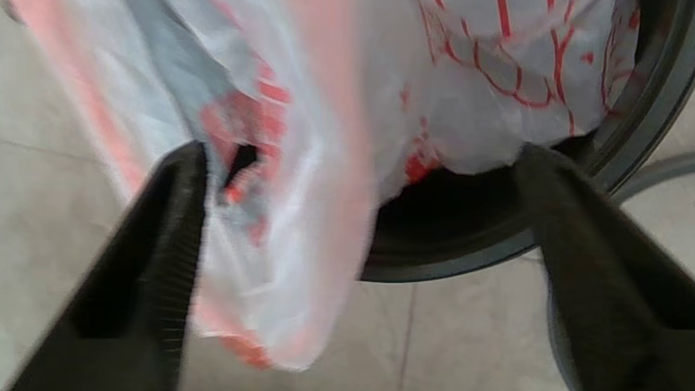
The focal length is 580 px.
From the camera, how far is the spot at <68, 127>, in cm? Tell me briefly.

Depth: 65.6 centimetres.

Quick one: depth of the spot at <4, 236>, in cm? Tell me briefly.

Depth: 74.5 centimetres.

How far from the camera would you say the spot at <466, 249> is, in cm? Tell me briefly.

Approximately 22.6 centimetres.

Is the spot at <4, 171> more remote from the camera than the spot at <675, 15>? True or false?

true

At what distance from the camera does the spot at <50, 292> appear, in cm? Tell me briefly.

About 72.7 centimetres from the camera.

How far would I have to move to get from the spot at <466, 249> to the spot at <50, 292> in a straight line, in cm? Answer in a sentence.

I get 67.3 centimetres.

